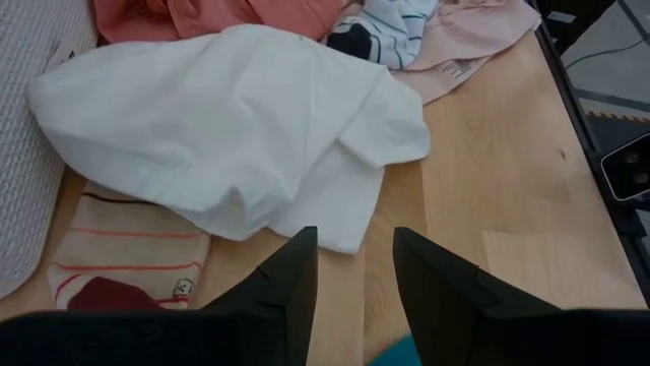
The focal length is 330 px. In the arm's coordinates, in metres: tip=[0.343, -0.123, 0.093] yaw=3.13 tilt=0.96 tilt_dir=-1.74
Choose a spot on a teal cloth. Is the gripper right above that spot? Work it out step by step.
Teal cloth: at (400, 350)
Spot straight below the gripper: (310, 309)
Gap right in the image ≈ 0.050 m
Gap up in the image ≈ -0.019 m
Image right, in the arm's axes = (cos(yaw), sin(yaw)) = (cos(3.13), sin(3.13)) = (-1.000, 0.012)
Image up, in the arm's axes = (-sin(yaw), cos(yaw)) = (-0.012, -1.000)
Move = gap right × image right + gap up × image up = 0.050 × (-1.000, 0.012) + (-0.019) × (-0.012, -1.000) = (-0.050, 0.020) m
Target = tip + move = (0.343, -0.123) + (-0.050, 0.020) = (0.293, -0.103) m
Length of the move = √((-0.050)² + 0.020²) = 0.054 m
Lined up (within 0.02 m)? 0.054 ≥ 0.02, so no
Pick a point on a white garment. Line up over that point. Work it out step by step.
White garment: at (242, 126)
Spot straight below the gripper: (310, 309)
Gap right in the image ≈ -0.049 m
Gap up in the image ≈ 0.083 m
Image right, in the arm's axes = (cos(yaw), sin(yaw)) = (cos(3.13), sin(3.13)) = (-1.000, 0.012)
Image up, in the arm's axes = (-sin(yaw), cos(yaw)) = (-0.012, -1.000)
Move = gap right × image right + gap up × image up = -0.049 × (-1.000, 0.012) + 0.083 × (-0.012, -1.000) = (0.048, -0.084) m
Target = tip + move = (0.343, -0.123) + (0.048, -0.084) = (0.391, -0.207) m
Length of the move = √(0.048² + (-0.084)²) = 0.097 m
Already lined up (within 0.02 m)? 0.097 ≥ 0.02, so no
